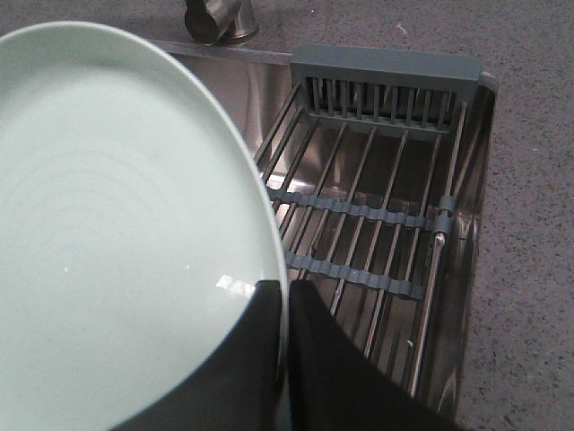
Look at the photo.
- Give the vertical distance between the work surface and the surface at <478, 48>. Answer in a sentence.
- Its height is 0.0 inches.
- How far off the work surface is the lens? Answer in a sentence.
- The camera is at 10.9 inches.
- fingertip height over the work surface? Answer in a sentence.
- I'd estimate 6.5 inches.
